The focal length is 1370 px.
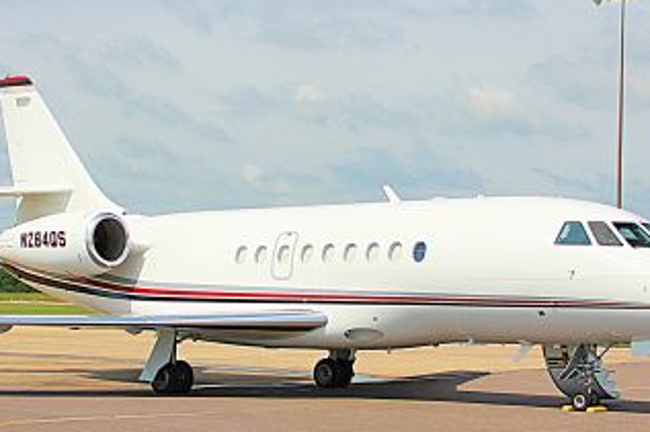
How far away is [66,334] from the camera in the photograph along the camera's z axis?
4648cm

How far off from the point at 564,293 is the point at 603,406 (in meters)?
1.83

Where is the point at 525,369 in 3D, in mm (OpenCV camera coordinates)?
(4440, 3400, 30206)

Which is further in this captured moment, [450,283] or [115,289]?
[115,289]

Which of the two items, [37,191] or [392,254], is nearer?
[392,254]

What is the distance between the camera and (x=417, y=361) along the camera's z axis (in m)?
32.8

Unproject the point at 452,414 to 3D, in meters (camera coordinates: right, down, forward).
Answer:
(1.72, 2.69, 18.49)

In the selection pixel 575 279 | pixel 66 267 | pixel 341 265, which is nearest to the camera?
pixel 575 279

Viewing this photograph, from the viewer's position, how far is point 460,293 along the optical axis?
65.9ft

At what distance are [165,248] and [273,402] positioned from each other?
583 cm

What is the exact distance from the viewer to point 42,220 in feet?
88.7

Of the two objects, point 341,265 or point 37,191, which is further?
point 37,191

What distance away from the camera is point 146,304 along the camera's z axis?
25.5 meters

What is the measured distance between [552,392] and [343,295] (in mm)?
4305

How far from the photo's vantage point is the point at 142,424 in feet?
54.8

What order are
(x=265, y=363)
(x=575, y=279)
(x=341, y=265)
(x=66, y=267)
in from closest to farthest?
(x=575, y=279) → (x=341, y=265) → (x=66, y=267) → (x=265, y=363)

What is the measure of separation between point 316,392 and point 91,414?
5.82 metres

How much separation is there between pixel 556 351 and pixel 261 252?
6046mm

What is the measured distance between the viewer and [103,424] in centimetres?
1671

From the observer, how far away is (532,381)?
2600cm

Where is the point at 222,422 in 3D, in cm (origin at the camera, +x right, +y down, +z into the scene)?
(-127, 257, 1696)

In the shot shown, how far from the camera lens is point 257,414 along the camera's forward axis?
60.2 feet

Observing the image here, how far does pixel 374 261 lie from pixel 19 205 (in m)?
10.3
